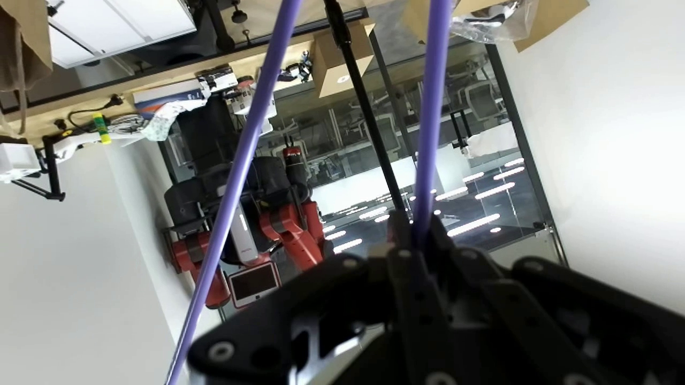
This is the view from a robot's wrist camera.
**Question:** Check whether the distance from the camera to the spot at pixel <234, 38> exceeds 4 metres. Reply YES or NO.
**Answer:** NO

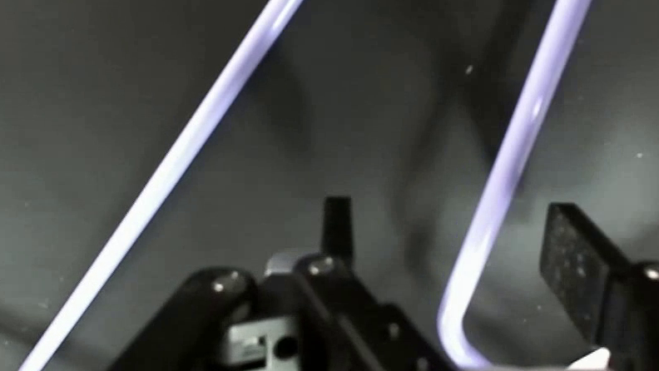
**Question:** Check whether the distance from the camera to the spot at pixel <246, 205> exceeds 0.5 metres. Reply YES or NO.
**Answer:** NO

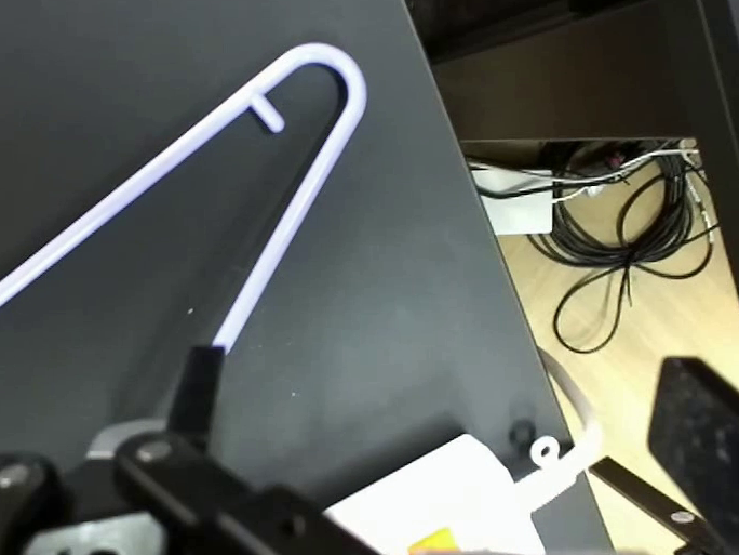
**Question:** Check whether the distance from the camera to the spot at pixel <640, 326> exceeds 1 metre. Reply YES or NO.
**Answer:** YES

